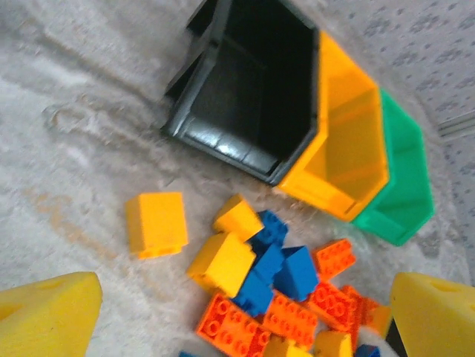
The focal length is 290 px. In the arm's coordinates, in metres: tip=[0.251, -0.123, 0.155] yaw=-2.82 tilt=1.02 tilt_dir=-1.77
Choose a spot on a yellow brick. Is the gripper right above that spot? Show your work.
Yellow brick: pixel (221, 264)
Going straight down, the gripper lands at: (113, 292)
Error right in the picture ~ 0.066 m
Error up in the picture ~ 0.021 m
Picture right, in the arm's axes = (cos(yaw), sin(yaw)) = (cos(-2.82), sin(-2.82)) = (-0.949, -0.316)
Picture up, in the arm's axes = (-sin(yaw), cos(yaw)) = (0.316, -0.949)
Move = error right * picture right + error up * picture up = 0.066 * (-0.949, -0.316) + 0.021 * (0.316, -0.949) = (-0.056, -0.041) m
New position = tip + move = (0.251, -0.123) + (-0.056, -0.041) = (0.195, -0.164) m
Length of the move = sqrt((-0.056)**2 + (-0.041)**2) = 0.069 m
Lined up (within 0.02 m)? 0.069 >= 0.02, so no
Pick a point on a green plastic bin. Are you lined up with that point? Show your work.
Green plastic bin: pixel (401, 208)
Going straight down, the gripper lands at: (113, 292)
Error right in the picture ~ 0.362 m
Error up in the picture ~ 0.115 m
Picture right, in the arm's axes = (cos(yaw), sin(yaw)) = (cos(-2.82), sin(-2.82)) = (-0.949, -0.316)
Picture up, in the arm's axes = (-sin(yaw), cos(yaw)) = (0.316, -0.949)
Move = error right * picture right + error up * picture up = 0.362 * (-0.949, -0.316) + 0.115 * (0.316, -0.949) = (-0.307, -0.224) m
New position = tip + move = (0.251, -0.123) + (-0.307, -0.224) = (-0.056, -0.347) m
Length of the move = sqrt((-0.307)**2 + (-0.224)**2) = 0.380 m
Lined up (within 0.02 m)? 0.380 >= 0.02, so no
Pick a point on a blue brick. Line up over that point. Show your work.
Blue brick: pixel (297, 279)
Going straight down, the gripper lands at: (113, 292)
Error right in the picture ~ 0.150 m
Error up in the picture ~ 0.013 m
Picture right, in the arm's axes = (cos(yaw), sin(yaw)) = (cos(-2.82), sin(-2.82)) = (-0.949, -0.316)
Picture up, in the arm's axes = (-sin(yaw), cos(yaw)) = (0.316, -0.949)
Move = error right * picture right + error up * picture up = 0.150 * (-0.949, -0.316) + 0.013 * (0.316, -0.949) = (-0.138, -0.060) m
New position = tip + move = (0.251, -0.123) + (-0.138, -0.060) = (0.113, -0.183) m
Length of the move = sqrt((-0.138)**2 + (-0.060)**2) = 0.150 m
Lined up before moving (within 0.02 m)? 0.150 >= 0.02, so no
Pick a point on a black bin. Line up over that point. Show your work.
Black bin: pixel (243, 93)
Going straight down, the gripper lands at: (113, 292)
Error right in the picture ~ 0.104 m
Error up in the picture ~ 0.210 m
Picture right, in the arm's axes = (cos(yaw), sin(yaw)) = (cos(-2.82), sin(-2.82)) = (-0.949, -0.316)
Picture up, in the arm's axes = (-sin(yaw), cos(yaw)) = (0.316, -0.949)
Move = error right * picture right + error up * picture up = 0.104 * (-0.949, -0.316) + 0.210 * (0.316, -0.949) = (-0.032, -0.232) m
New position = tip + move = (0.251, -0.123) + (-0.032, -0.232) = (0.219, -0.355) m
Length of the move = sqrt((-0.032)**2 + (-0.232)**2) = 0.234 m
Lined up before moving (within 0.02 m)? 0.234 >= 0.02, so no
